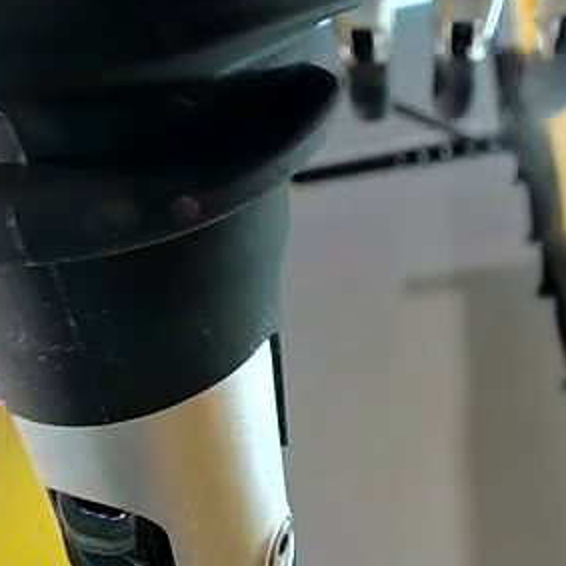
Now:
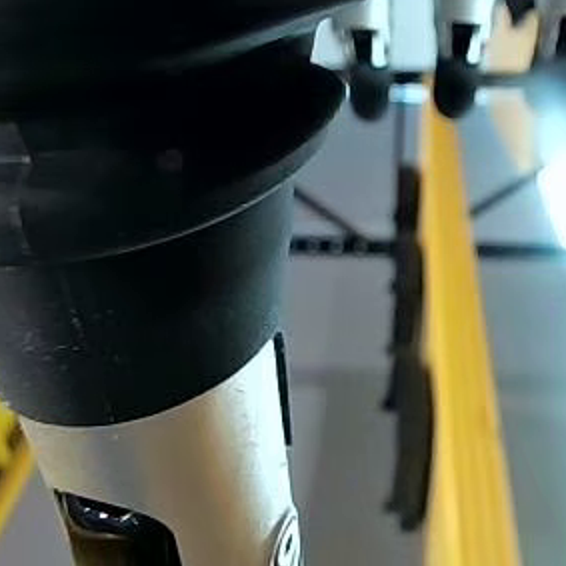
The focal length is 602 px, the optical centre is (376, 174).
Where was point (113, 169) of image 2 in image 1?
on the gripper
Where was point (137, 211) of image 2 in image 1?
on the gripper
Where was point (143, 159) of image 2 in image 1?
on the gripper
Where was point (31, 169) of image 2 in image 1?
on the gripper
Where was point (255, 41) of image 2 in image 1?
on the gripper
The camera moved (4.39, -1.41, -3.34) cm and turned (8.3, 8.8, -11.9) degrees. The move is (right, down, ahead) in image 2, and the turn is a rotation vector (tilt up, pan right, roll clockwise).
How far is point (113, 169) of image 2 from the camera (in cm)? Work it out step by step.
In image 1: it moves with the camera, so can't triangulate
Estimated depth ≈ 5.7 cm
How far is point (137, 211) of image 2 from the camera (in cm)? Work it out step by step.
In image 1: it moves with the camera, so can't triangulate
Estimated depth ≈ 5.8 cm
